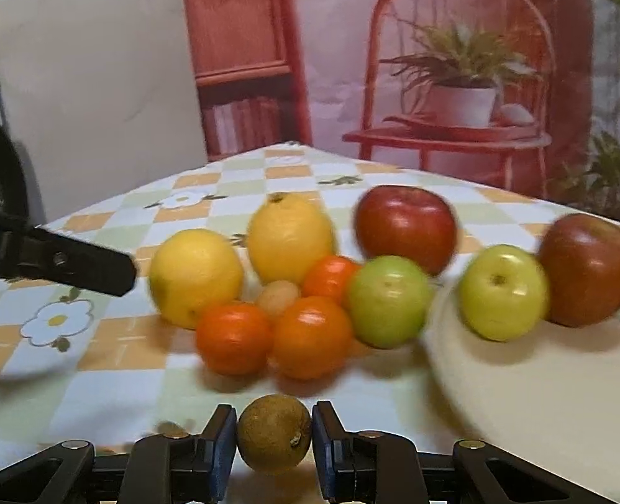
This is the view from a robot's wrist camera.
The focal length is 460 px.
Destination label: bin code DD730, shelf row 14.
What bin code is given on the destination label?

The bin code is DD730.

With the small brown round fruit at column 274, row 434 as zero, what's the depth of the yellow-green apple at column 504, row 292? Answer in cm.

8.2cm

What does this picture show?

A robot gripper grasps a small brown object in front of a pile of fruit and a plate of apples on a checked tablecloth.

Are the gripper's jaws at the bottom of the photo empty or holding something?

Holding something

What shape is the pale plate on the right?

Round

